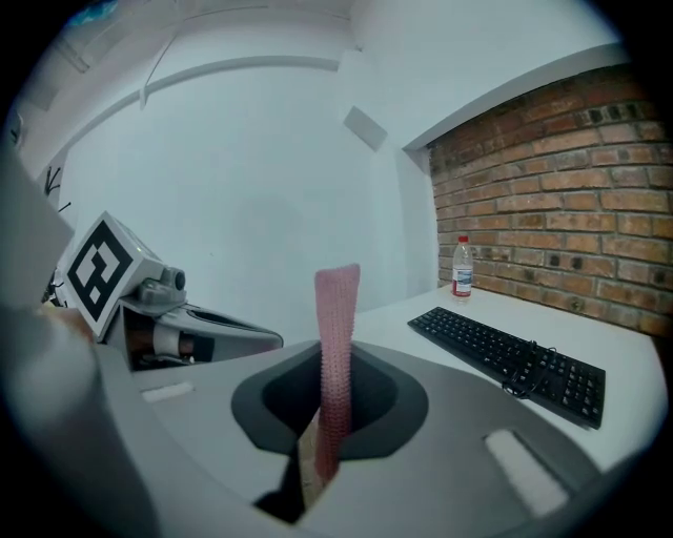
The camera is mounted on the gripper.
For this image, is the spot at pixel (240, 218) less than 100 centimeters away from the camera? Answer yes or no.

Yes.

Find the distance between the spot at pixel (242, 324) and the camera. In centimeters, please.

14

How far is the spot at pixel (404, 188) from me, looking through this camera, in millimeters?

666

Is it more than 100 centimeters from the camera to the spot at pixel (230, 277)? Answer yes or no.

No.

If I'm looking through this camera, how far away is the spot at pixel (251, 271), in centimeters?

64

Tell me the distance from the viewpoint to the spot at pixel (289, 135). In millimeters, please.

618

